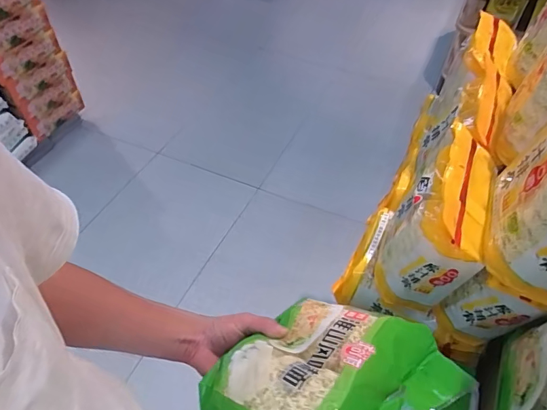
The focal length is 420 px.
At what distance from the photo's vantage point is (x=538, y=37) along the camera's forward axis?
670 mm

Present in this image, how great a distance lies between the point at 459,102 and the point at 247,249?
1392 mm

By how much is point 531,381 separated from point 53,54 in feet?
7.352

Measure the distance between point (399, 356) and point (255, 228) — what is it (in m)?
1.546

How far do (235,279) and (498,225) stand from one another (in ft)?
4.867

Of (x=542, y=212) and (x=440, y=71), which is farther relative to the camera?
(x=440, y=71)

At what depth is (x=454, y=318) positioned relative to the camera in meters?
0.600

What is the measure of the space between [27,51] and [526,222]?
210.6 cm

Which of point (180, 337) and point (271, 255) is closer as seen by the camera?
point (180, 337)

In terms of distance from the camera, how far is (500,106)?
690mm

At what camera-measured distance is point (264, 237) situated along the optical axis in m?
1.977

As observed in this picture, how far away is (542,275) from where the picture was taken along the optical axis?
44.5 cm

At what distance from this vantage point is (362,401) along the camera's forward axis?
16.03 inches

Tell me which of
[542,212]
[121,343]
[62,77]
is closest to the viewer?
[542,212]

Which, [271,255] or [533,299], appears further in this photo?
[271,255]

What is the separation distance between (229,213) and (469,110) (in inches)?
57.48

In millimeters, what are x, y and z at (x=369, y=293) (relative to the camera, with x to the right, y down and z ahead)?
(150, 138, 656)

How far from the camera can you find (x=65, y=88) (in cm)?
217.0

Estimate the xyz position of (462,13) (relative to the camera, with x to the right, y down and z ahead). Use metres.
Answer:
(0.967, -0.981, 2.149)

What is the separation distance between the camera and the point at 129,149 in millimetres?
2270

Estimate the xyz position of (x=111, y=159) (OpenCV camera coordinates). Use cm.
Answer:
(-87.3, -24.3, 226.5)

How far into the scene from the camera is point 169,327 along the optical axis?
0.545 meters

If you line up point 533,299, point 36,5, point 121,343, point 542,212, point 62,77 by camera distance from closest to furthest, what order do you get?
point 542,212 < point 533,299 < point 121,343 < point 36,5 < point 62,77
